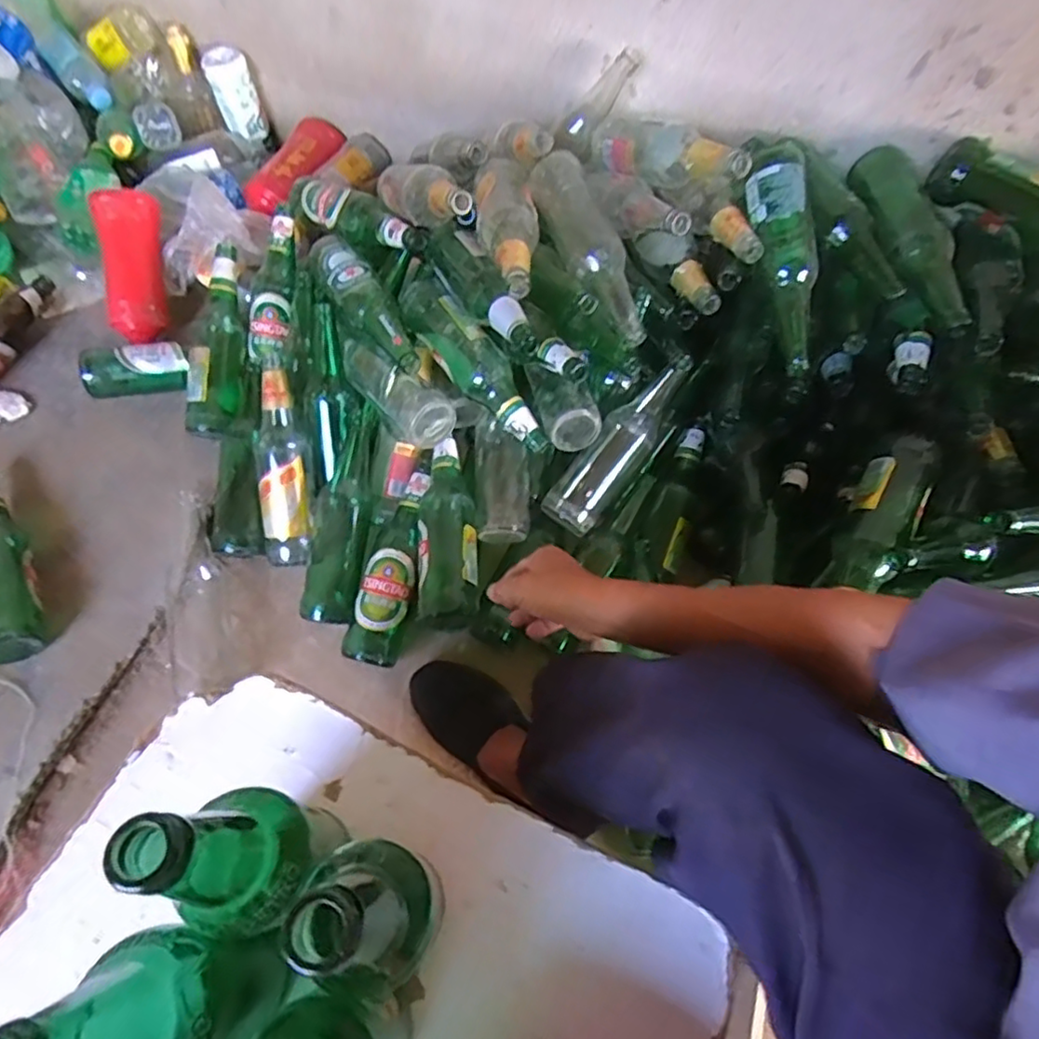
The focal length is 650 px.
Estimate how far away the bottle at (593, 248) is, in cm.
75.8
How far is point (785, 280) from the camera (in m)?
0.71
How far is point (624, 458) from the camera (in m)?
0.80
